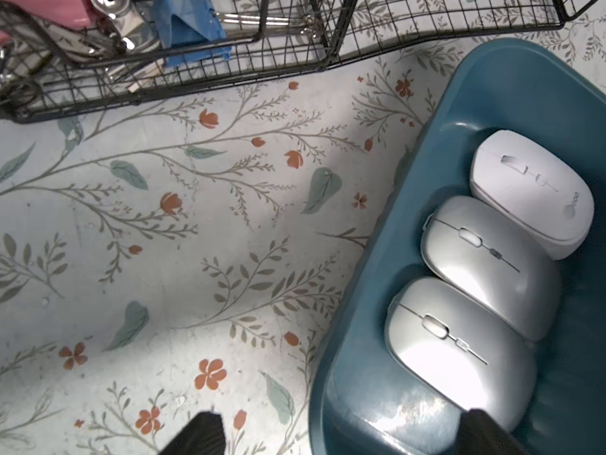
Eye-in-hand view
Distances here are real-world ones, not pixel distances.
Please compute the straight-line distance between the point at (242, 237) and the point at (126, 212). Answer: It's about 64mm.
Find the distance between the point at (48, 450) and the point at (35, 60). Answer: That's roughly 181mm.
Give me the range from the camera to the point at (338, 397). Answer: Roughly 192mm from the viewpoint.
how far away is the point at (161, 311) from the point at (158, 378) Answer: About 33mm.
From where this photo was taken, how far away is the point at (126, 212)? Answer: Estimated at 194mm.
